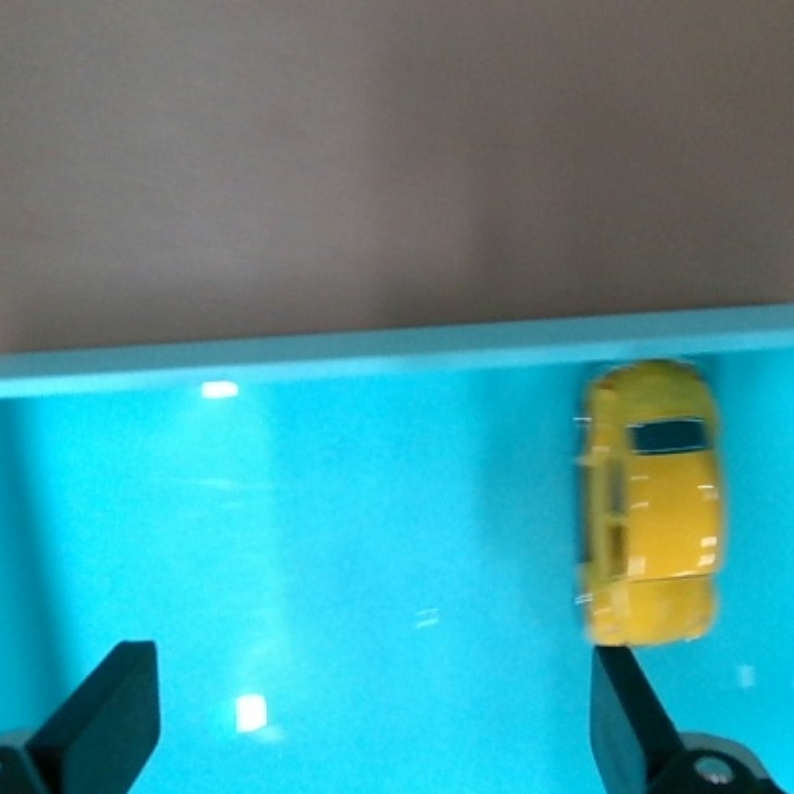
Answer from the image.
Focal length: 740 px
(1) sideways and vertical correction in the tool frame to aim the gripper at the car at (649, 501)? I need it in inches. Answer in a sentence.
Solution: To center the car at (649, 501) on the tool axis, the gripper moves 3.0 in to the right and 0.9 in up.
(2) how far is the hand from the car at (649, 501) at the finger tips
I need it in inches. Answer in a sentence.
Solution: The straight-line distance between the gripper tips and the car at (649, 501) is 3.7 in.
